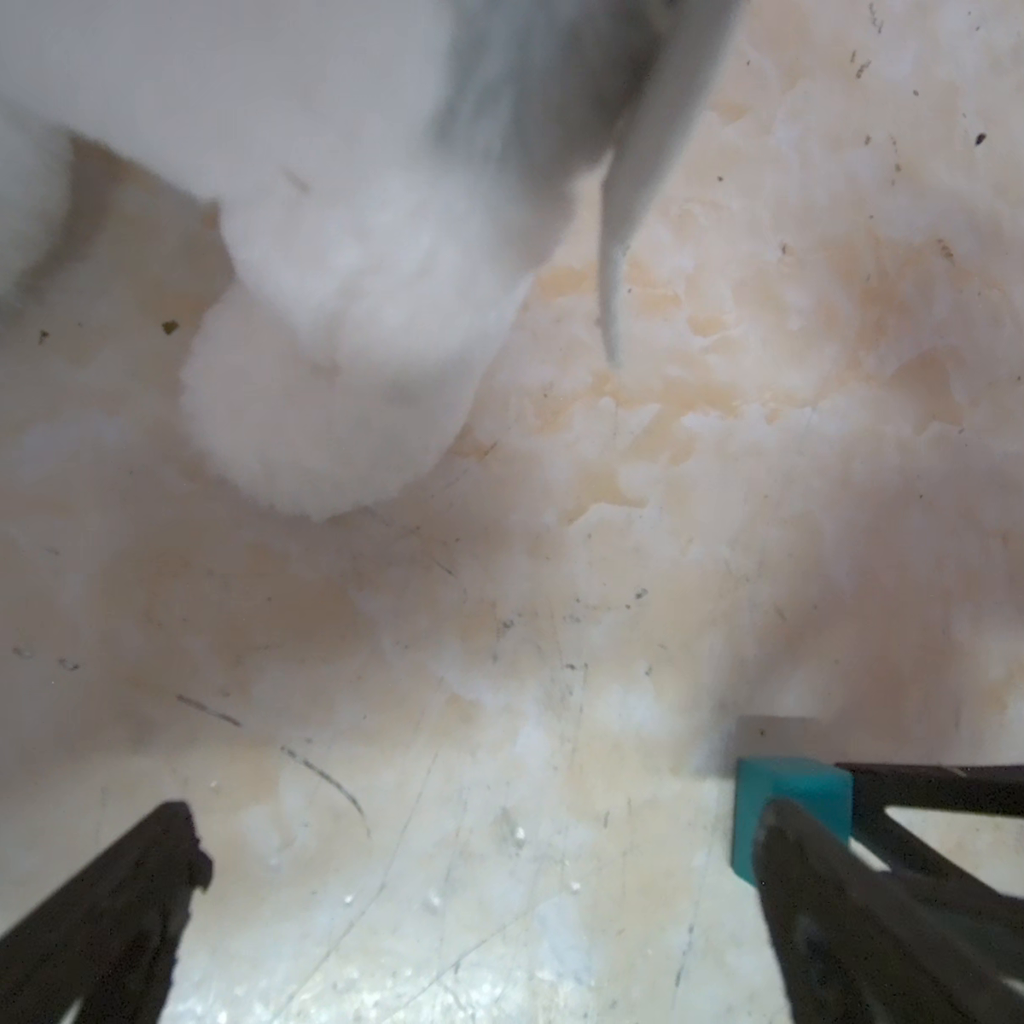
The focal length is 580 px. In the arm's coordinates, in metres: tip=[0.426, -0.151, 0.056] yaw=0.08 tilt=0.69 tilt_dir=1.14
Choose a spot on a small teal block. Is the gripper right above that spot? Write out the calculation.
Small teal block: pixel (800, 780)
Going straight down, the gripper lands at: (402, 759)
Error right in the picture ~ 0.110 m
Error up in the picture ~ -0.014 m
Picture right, in the arm's axes = (cos(yaw), sin(yaw)) = (cos(0.08), sin(0.08)) = (0.997, 0.080)
Picture up, in the arm's axes = (-sin(yaw), cos(yaw)) = (-0.080, 0.997)
Move = error right * picture right + error up * picture up = 0.110 * (0.997, 0.080) + (-0.014) * (-0.080, 0.997) = (0.111, -0.005) m
Goal = tip + move = (0.426, -0.151) + (0.111, -0.005) = (0.537, -0.156) m
Distance to move = sqrt(0.111**2 + (-0.005)**2) = 0.111 m
Lined up (within 0.02 m)? 0.111 >= 0.02, so no
